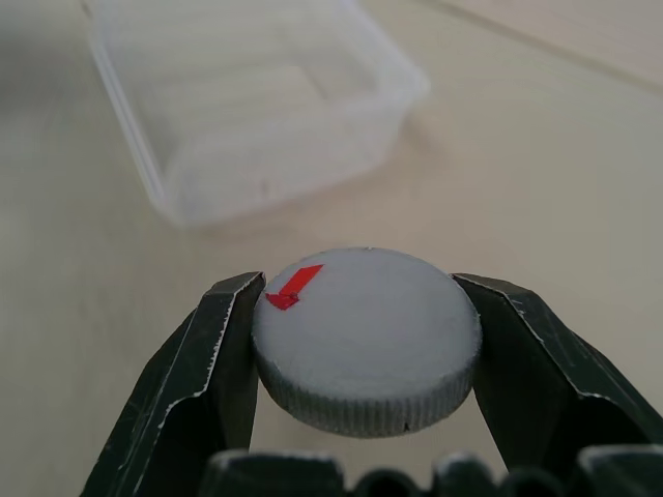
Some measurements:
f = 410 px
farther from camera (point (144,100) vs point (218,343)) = point (144,100)
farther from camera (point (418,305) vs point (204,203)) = point (204,203)
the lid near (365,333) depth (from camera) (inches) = 3.1
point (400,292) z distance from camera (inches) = 3.4
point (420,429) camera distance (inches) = 2.8
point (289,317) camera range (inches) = 3.2
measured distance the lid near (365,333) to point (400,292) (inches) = 0.6
